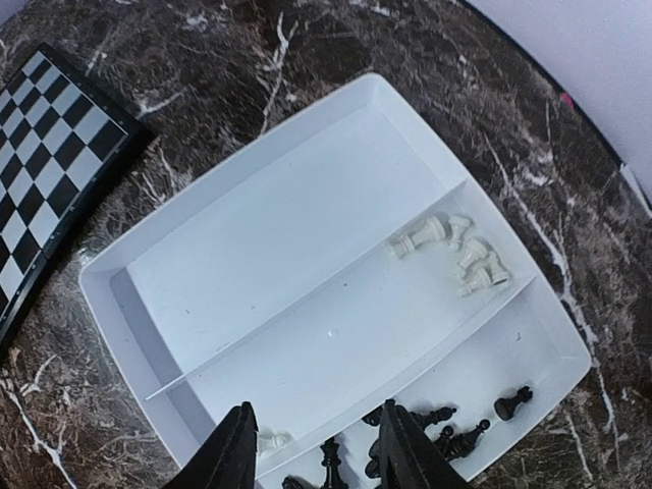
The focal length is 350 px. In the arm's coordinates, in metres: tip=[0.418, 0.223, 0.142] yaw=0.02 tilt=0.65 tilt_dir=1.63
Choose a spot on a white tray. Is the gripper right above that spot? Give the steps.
White tray: pixel (263, 280)
Going straight down, the gripper lands at: (325, 364)
Error right in the picture ≈ -0.043 m
Error up in the picture ≈ 0.057 m
Picture right, in the arm's axes = (cos(yaw), sin(yaw)) = (cos(0.02), sin(0.02)) = (1.000, 0.020)
Picture up, in the arm's axes = (-sin(yaw), cos(yaw)) = (-0.020, 1.000)
Move = error right × picture right + error up × picture up = -0.043 × (1.000, 0.020) + 0.057 × (-0.020, 1.000) = (-0.044, 0.056) m
Goal = tip + move = (0.418, 0.223) + (-0.044, 0.056) = (0.374, 0.279) m
Distance to move = √((-0.044)² + 0.056²) = 0.071 m
Lined up (within 0.02 m)? 0.071 ≥ 0.02, so no
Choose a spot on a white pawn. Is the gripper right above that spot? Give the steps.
White pawn: pixel (458, 223)
Going straight down, the gripper lands at: (325, 364)
Error right in the picture ≈ 0.093 m
Error up in the picture ≈ 0.092 m
Picture right, in the arm's axes = (cos(yaw), sin(yaw)) = (cos(0.02), sin(0.02)) = (1.000, 0.020)
Picture up, in the arm's axes = (-sin(yaw), cos(yaw)) = (-0.020, 1.000)
Move = error right × picture right + error up × picture up = 0.093 × (1.000, 0.020) + 0.092 × (-0.020, 1.000) = (0.091, 0.094) m
Goal = tip + move = (0.418, 0.223) + (0.091, 0.094) = (0.509, 0.317) m
Distance to move = √(0.091² + 0.094²) = 0.131 m
Lined up (within 0.02 m)? 0.131 ≥ 0.02, so no
